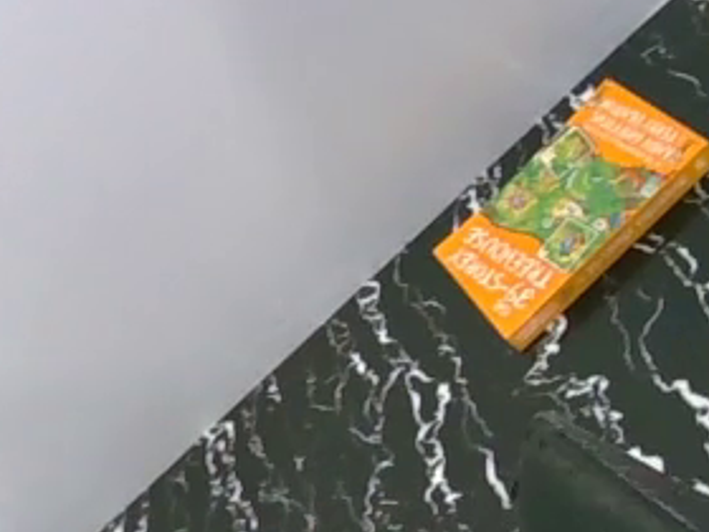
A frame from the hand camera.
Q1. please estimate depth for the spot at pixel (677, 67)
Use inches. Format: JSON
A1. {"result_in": 32.6}

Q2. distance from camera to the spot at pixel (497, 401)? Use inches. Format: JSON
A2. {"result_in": 30.1}

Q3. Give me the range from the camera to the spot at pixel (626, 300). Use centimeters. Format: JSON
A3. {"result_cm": 73.3}

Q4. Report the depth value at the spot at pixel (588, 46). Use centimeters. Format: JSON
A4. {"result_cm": 88.9}

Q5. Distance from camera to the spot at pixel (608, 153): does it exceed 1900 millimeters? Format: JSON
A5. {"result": false}

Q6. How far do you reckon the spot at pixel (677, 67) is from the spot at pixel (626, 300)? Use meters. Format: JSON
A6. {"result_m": 0.214}

